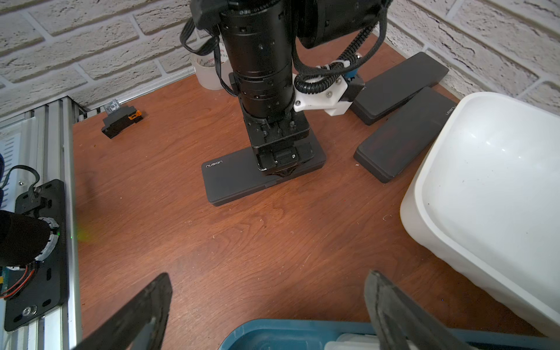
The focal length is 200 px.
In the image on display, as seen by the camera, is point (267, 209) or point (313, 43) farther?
point (267, 209)

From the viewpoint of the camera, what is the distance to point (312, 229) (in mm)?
289

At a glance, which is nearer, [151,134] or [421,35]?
[151,134]

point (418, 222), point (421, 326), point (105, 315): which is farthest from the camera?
point (105, 315)

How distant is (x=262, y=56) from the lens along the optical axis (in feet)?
0.52

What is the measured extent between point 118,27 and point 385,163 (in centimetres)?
56.3

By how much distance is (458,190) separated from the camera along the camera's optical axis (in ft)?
0.97

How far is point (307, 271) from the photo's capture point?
0.27 metres

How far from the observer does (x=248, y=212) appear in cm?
30.8

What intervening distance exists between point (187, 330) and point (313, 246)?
190mm

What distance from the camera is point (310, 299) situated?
0.25m

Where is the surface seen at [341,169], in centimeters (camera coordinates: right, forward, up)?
(11.8, 32.8, 0.3)

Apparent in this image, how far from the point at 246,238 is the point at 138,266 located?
16.0cm

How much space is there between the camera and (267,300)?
0.26 meters

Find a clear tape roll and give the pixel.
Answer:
[209,72]

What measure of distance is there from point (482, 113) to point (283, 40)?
341mm

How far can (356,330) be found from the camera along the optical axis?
0.17m

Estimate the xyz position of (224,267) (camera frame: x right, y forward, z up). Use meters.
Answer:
(-0.064, 0.276, -0.124)
